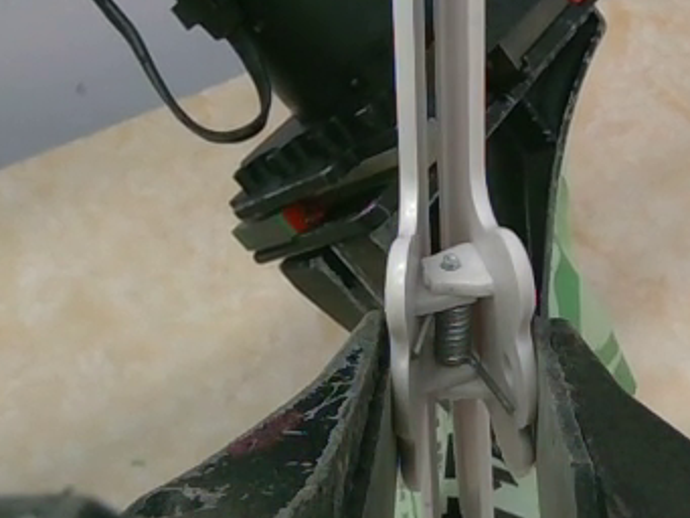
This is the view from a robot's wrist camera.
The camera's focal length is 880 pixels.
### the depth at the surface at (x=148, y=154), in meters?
0.563 meters.

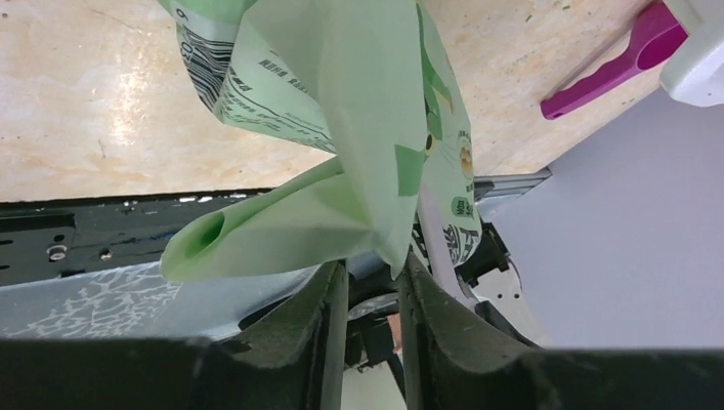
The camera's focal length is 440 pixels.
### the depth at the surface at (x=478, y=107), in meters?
0.461 meters.

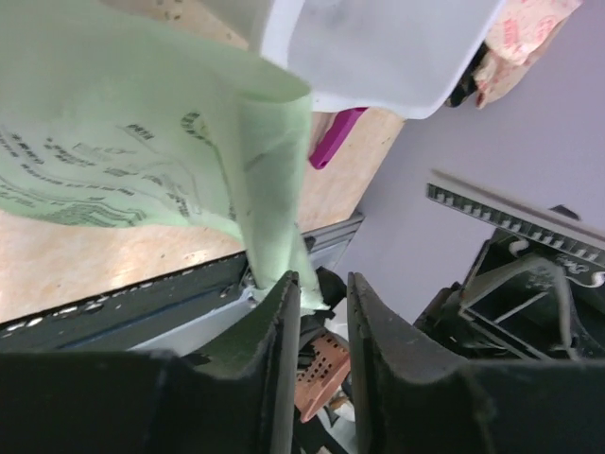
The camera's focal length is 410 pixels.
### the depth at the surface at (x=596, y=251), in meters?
0.175 meters.

